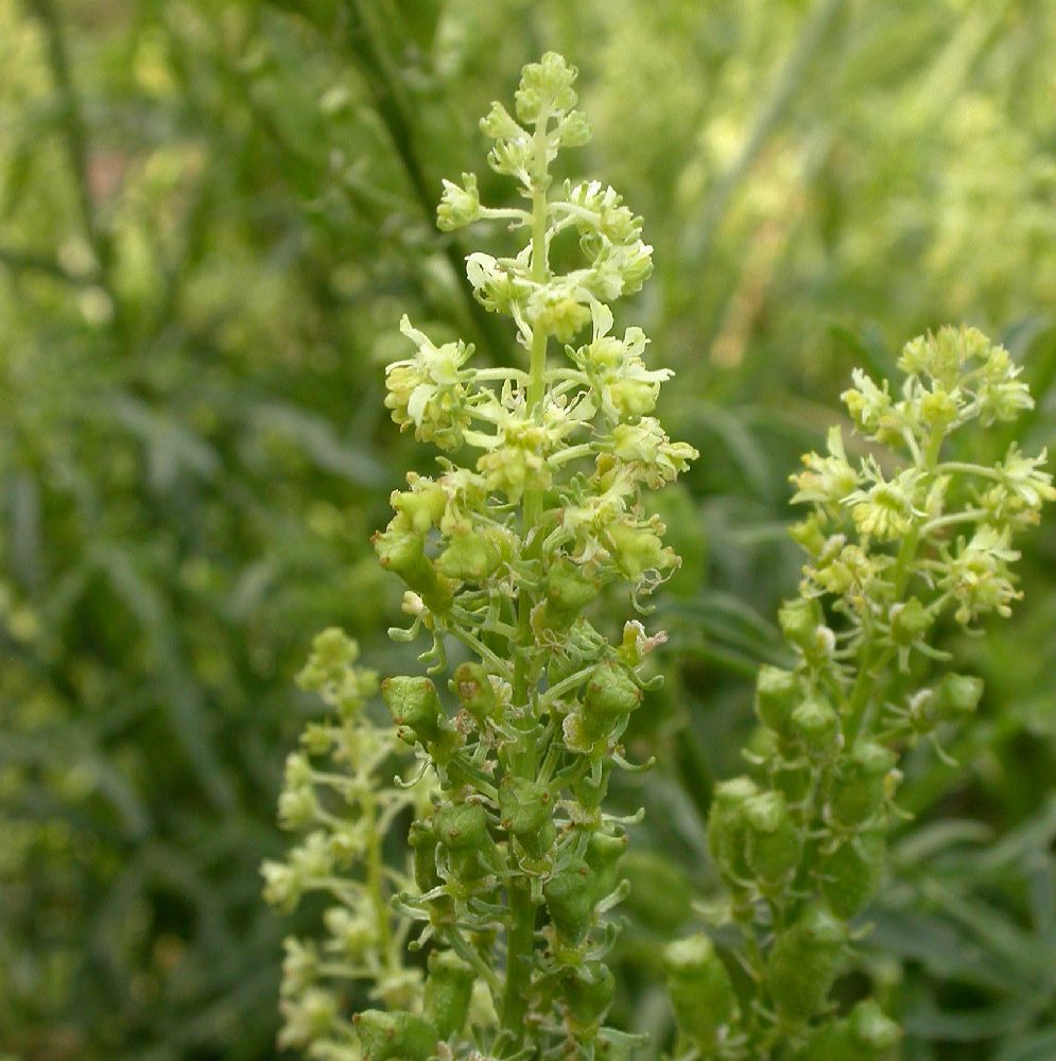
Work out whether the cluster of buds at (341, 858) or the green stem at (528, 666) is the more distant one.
the cluster of buds
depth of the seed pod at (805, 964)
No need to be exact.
around 24 cm
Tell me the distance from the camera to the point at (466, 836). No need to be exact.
around 21 cm
